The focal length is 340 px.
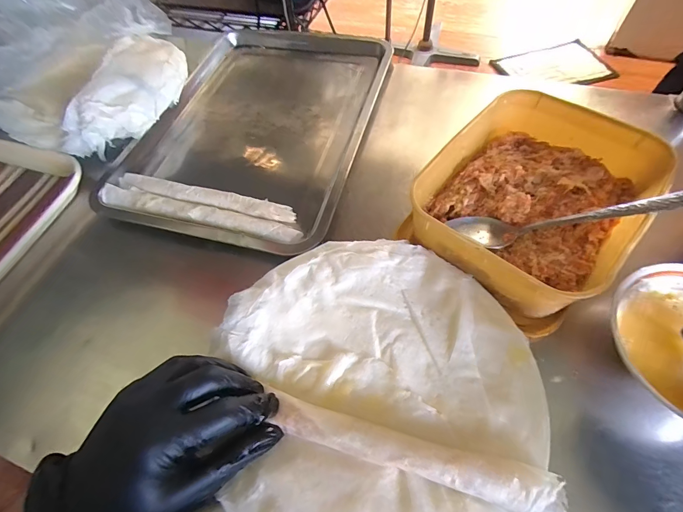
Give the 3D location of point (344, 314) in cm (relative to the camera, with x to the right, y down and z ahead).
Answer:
(0.3, 5.0, 28.6)

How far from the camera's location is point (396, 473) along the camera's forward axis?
0.227 metres

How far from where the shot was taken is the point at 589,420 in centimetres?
26.3

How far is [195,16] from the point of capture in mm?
851

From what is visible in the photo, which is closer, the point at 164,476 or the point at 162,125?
the point at 164,476

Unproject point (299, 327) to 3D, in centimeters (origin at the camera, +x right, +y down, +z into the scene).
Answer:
(-3.5, 6.1, 28.5)

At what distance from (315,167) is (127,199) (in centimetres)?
21.9

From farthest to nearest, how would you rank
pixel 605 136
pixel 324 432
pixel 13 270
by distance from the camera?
pixel 13 270 > pixel 605 136 > pixel 324 432

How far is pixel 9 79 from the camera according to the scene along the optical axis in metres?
0.452

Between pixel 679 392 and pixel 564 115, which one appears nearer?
pixel 679 392

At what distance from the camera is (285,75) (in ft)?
1.669

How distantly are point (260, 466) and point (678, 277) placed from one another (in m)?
0.355

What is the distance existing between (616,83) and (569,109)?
181.7 centimetres

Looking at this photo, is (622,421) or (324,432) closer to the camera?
(324,432)

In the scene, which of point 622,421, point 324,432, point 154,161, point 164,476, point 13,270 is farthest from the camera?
point 154,161

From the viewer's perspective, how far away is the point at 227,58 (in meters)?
0.539

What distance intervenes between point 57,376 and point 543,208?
0.736 metres

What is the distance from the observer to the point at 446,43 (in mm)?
1970

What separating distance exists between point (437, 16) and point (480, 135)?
2.039 meters

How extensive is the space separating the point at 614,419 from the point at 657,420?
0.026m

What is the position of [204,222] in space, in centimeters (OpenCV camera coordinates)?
(-14.9, -3.7, 36.4)

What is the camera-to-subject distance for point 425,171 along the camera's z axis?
0.976 ft

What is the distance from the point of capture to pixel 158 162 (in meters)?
0.449
